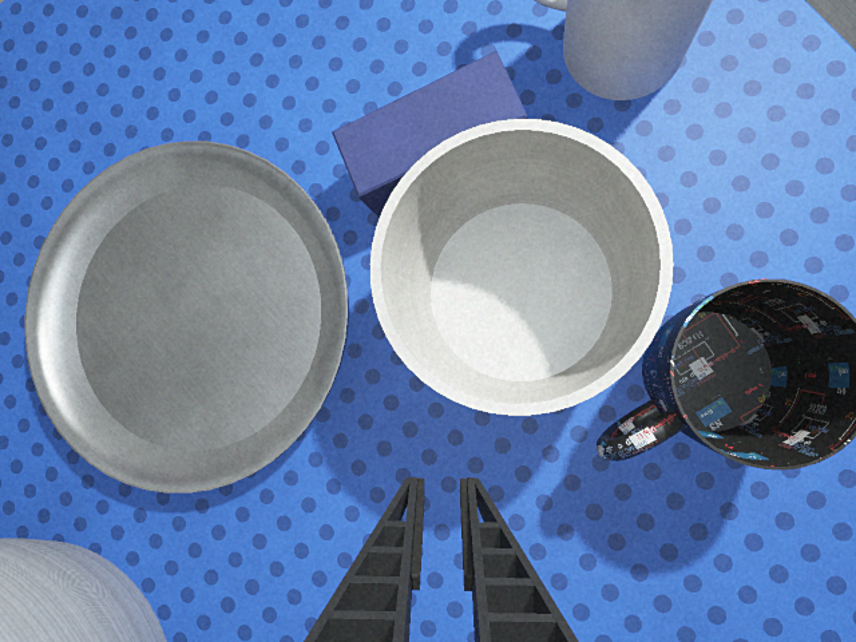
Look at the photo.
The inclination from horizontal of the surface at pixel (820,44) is 0°.
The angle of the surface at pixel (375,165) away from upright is 90°.
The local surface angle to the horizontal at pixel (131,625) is 74°.
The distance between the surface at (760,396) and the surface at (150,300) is 35.5 cm.
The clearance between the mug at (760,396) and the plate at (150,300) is 14.1 cm.
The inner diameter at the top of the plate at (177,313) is 20.5 cm.
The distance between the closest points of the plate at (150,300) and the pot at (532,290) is 3.7 cm.
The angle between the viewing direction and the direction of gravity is 11°.
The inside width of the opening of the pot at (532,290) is 11.4 cm.
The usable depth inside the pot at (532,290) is 8.8 cm.
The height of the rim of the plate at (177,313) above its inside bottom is 1.7 cm.
